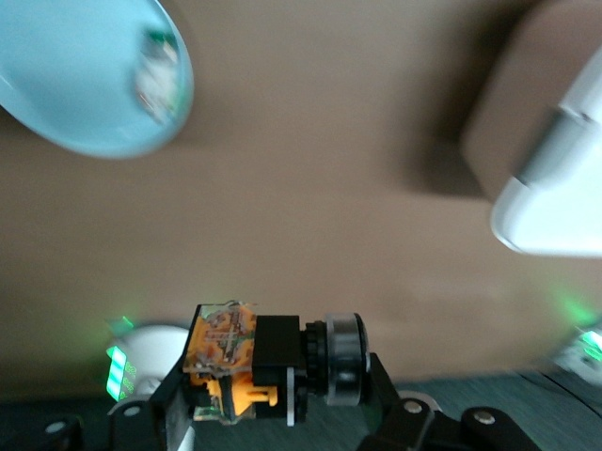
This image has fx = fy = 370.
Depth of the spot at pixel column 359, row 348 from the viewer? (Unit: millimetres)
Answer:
134 millimetres
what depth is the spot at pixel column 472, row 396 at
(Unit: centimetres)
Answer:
94.2 centimetres
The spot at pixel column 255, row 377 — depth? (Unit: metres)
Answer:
0.124 metres
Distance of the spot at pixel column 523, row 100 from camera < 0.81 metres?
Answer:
yes
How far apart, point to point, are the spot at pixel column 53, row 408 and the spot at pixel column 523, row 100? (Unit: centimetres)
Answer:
95.0 centimetres
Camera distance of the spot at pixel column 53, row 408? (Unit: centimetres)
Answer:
73.5 centimetres
